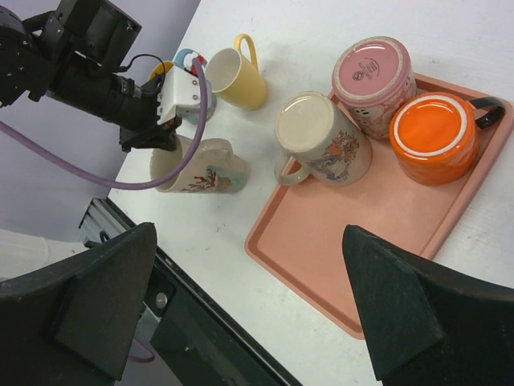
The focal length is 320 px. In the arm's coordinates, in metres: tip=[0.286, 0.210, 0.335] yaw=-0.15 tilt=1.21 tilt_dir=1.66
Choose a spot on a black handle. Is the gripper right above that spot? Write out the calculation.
Black handle: at (495, 114)
Going straight down, the gripper lands at: (386, 263)
Error right in the image ≈ 0.143 m
Error up in the image ≈ 0.159 m
Image right, in the arm's axes = (cos(yaw), sin(yaw)) = (cos(-0.15), sin(-0.15)) = (0.989, -0.149)
Image up, in the arm's axes = (-sin(yaw), cos(yaw)) = (0.149, 0.989)
Move = error right · image right + error up · image up = 0.143 · (0.989, -0.149) + 0.159 · (0.149, 0.989) = (0.165, 0.136) m
New position = tip + move = (0.286, 0.210) + (0.165, 0.136) = (0.451, 0.346) m
Distance to move = √(0.165² + 0.136²) = 0.214 m
Lined up (within 0.02 m)? 0.214 ≥ 0.02, so no
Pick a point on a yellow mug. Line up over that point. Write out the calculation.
Yellow mug: at (236, 80)
Going straight down, the gripper lands at: (386, 263)
Error right in the image ≈ -0.178 m
Error up in the image ≈ 0.286 m
Image right, in the arm's axes = (cos(yaw), sin(yaw)) = (cos(-0.15), sin(-0.15)) = (0.989, -0.149)
Image up, in the arm's axes = (-sin(yaw), cos(yaw)) = (0.149, 0.989)
Move = error right · image right + error up · image up = -0.178 · (0.989, -0.149) + 0.286 · (0.149, 0.989) = (-0.133, 0.309) m
New position = tip + move = (0.286, 0.210) + (-0.133, 0.309) = (0.153, 0.519) m
Distance to move = √((-0.133)² + 0.309²) = 0.336 m
Lined up to begin with (within 0.02 m)? 0.336 ≥ 0.02, so no
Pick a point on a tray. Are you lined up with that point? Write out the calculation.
Tray: at (409, 213)
Going straight down, the gripper lands at: (386, 263)
Error right in the image ≈ 0.038 m
Error up in the image ≈ 0.061 m
Image right, in the arm's axes = (cos(yaw), sin(yaw)) = (cos(-0.15), sin(-0.15)) = (0.989, -0.149)
Image up, in the arm's axes = (-sin(yaw), cos(yaw)) = (0.149, 0.989)
Move = error right · image right + error up · image up = 0.038 · (0.989, -0.149) + 0.061 · (0.149, 0.989) = (0.047, 0.055) m
New position = tip + move = (0.286, 0.210) + (0.047, 0.055) = (0.333, 0.265) m
Distance to move = √(0.047² + 0.055²) = 0.072 m
Lined up (within 0.02 m)? 0.072 ≥ 0.02, so no
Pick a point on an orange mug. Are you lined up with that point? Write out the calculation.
Orange mug: at (434, 128)
Going straight down, the gripper lands at: (386, 263)
Error right in the image ≈ 0.082 m
Error up in the image ≈ 0.133 m
Image right, in the arm's axes = (cos(yaw), sin(yaw)) = (cos(-0.15), sin(-0.15)) = (0.989, -0.149)
Image up, in the arm's axes = (-sin(yaw), cos(yaw)) = (0.149, 0.989)
Move = error right · image right + error up · image up = 0.082 · (0.989, -0.149) + 0.133 · (0.149, 0.989) = (0.101, 0.119) m
New position = tip + move = (0.286, 0.210) + (0.101, 0.119) = (0.387, 0.329) m
Distance to move = √(0.101² + 0.119²) = 0.156 m
Lined up (within 0.02 m)? 0.156 ≥ 0.02, so no
